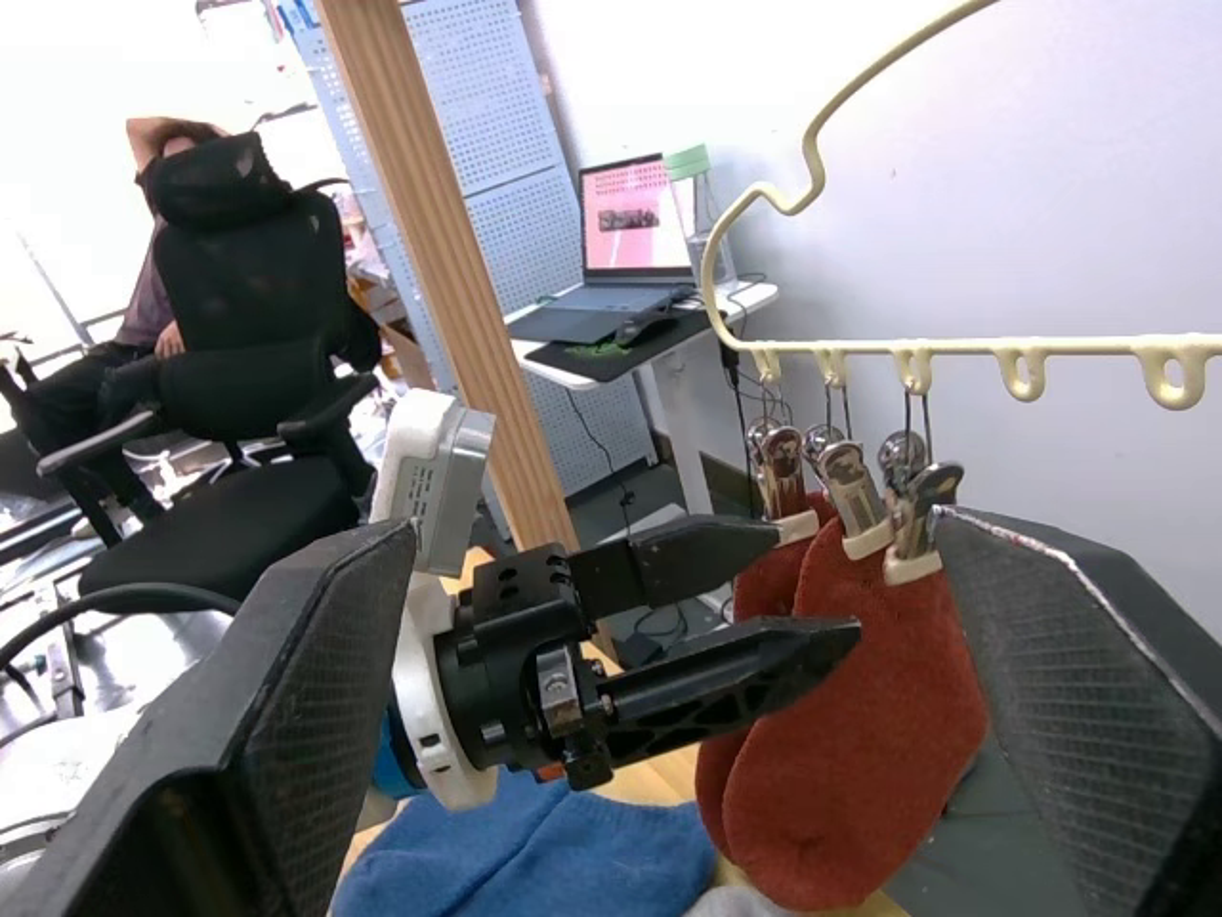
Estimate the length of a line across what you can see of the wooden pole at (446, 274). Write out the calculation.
True span ≈ 4.6 cm
Edge pixels: (421, 283), (483, 262)
Span in pixels = √((483 - 421)² + (283 - 262)²) = 65 px
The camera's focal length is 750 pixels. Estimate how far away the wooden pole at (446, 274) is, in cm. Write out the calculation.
Depth = focal length · true span / span in pixels = 750 · 4.6 / 65 = 53.1 cm
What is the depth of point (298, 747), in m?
0.067
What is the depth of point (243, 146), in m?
1.443
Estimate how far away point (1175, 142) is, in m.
0.733
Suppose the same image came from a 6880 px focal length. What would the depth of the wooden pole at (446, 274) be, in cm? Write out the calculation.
Depth = focal length · true span / span in pixels = 6880 · 4.6 / 65 = 486.9 cm
